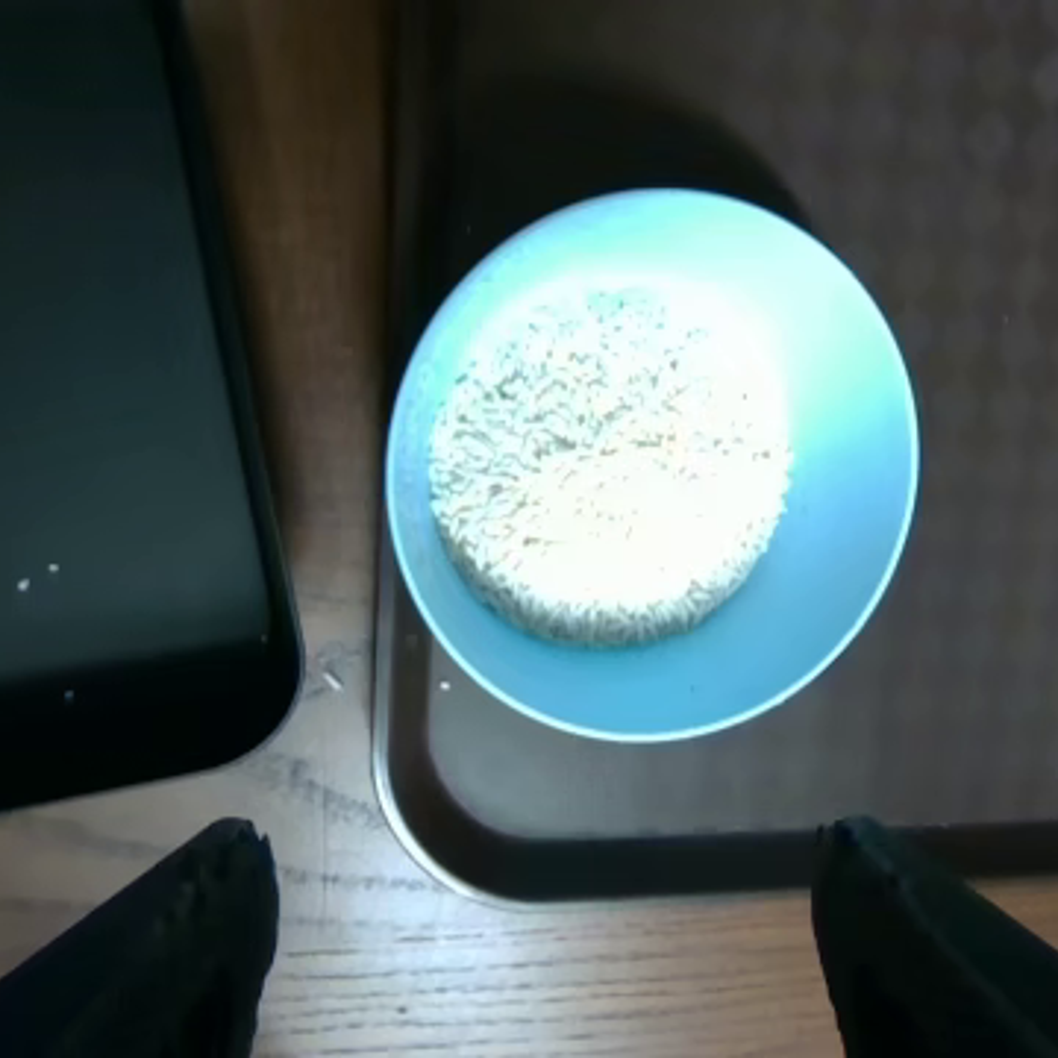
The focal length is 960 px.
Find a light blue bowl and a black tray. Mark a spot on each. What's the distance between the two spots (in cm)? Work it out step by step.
Light blue bowl: pixel (689, 686), depth ≈ 23.5 cm
Black tray: pixel (962, 133), depth ≈ 25.8 cm
Gap across the image ≈ 16.6 cm
Depth gap = 25.8 - 23.5 = 2.3 cm
Distance = √(gap across the image² + depth gap²) = √(16.6² + 2.3²) = 16.8 cm
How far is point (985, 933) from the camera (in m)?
0.07
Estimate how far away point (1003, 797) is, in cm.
29.7
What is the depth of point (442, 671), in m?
0.26
